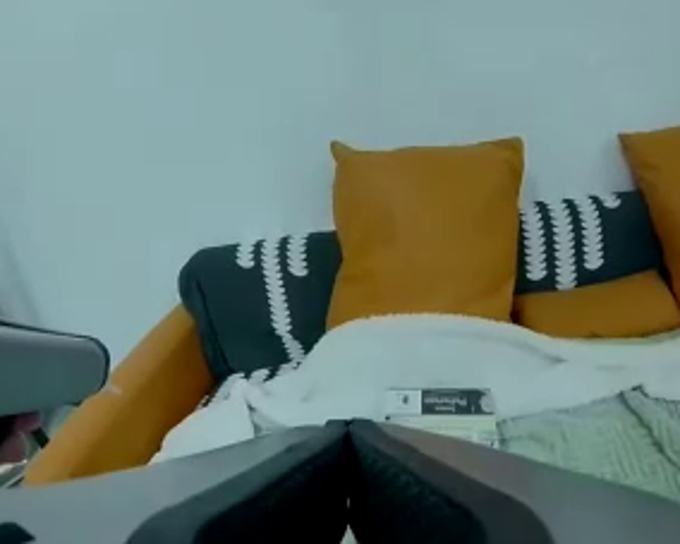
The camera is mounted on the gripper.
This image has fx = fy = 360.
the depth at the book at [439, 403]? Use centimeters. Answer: approximately 54.1 cm
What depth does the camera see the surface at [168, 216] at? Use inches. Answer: approximately 35.1 in
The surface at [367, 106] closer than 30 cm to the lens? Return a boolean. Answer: false
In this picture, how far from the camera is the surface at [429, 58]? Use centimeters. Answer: approximately 65.3 cm
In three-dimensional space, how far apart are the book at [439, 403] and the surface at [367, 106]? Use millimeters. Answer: approximately 590 mm
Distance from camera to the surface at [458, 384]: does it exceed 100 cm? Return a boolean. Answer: false
